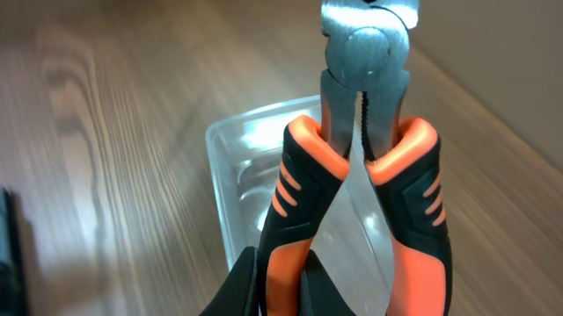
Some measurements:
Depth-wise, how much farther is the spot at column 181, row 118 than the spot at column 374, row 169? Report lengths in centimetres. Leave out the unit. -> 42.0
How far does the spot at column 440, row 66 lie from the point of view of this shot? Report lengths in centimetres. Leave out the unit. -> 52.0
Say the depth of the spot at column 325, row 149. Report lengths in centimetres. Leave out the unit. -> 6.9
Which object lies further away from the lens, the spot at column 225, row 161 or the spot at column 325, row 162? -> spot at column 225, row 161
